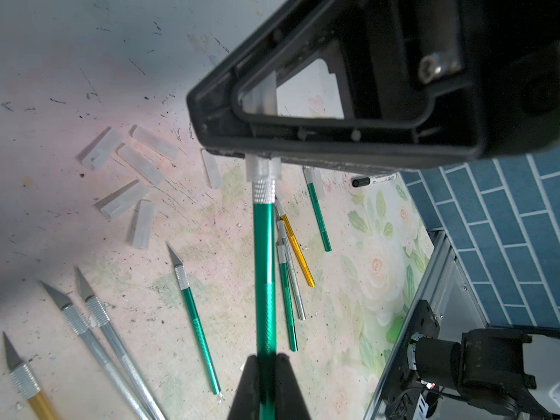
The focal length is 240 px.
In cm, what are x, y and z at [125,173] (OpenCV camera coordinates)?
(-13.5, -2.9, 20.0)

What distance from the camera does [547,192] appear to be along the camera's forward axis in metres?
0.453

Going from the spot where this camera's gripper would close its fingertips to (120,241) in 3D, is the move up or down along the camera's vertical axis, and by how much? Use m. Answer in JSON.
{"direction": "up", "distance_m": 0.031}

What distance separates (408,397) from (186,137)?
45.0cm

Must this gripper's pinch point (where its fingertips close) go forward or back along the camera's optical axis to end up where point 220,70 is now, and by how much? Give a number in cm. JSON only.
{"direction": "back", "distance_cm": 2.3}

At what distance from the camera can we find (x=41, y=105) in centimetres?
17.5

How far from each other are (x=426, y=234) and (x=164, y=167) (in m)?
0.536

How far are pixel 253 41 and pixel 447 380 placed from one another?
1.514ft

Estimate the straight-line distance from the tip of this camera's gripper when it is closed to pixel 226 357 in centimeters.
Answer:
15.4

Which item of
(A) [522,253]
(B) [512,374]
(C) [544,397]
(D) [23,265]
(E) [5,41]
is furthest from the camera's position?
(A) [522,253]

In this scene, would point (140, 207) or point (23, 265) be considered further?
point (140, 207)

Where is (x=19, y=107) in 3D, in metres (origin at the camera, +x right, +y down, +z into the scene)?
(-0.192, -0.070, 0.167)

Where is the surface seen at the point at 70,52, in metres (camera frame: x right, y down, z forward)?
(-0.176, -0.123, 0.195)

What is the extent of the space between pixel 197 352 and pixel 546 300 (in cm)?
72.2

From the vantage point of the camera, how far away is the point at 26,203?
15.7 centimetres

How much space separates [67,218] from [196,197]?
0.101 m

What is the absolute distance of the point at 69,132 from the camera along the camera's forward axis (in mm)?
182

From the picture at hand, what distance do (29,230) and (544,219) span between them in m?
0.742

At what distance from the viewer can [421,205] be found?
1.942ft

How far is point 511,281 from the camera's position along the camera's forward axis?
0.550m

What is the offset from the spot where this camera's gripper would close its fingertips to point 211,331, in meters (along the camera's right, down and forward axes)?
(-0.060, 0.052, 0.122)

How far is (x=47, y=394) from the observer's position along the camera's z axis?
14.1 cm

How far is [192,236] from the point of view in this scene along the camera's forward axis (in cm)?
22.3

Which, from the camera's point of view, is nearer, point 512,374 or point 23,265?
point 23,265

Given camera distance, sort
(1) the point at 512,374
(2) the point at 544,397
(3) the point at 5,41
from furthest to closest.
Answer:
(1) the point at 512,374 > (2) the point at 544,397 > (3) the point at 5,41

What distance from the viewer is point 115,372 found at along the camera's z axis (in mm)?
165
